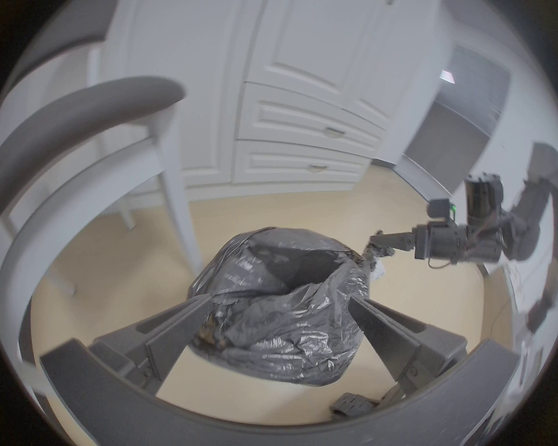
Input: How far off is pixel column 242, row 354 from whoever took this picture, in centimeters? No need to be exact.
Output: The estimated depth of pixel column 242, row 354 from the camera is 13cm.
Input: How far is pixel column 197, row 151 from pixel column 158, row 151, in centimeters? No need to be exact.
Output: The segment joining pixel column 197, row 151 and pixel column 158, row 151 has a length of 39cm.
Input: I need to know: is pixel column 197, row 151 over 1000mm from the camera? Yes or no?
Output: no
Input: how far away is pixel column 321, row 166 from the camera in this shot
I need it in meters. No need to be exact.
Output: The camera is separated from pixel column 321, row 166 by 0.69m.
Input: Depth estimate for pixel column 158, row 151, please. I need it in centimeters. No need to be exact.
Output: Along the camera's viewing axis, pixel column 158, row 151 is 12cm out.
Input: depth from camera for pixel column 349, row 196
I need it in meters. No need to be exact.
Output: The camera is separated from pixel column 349, row 196 by 0.93m.
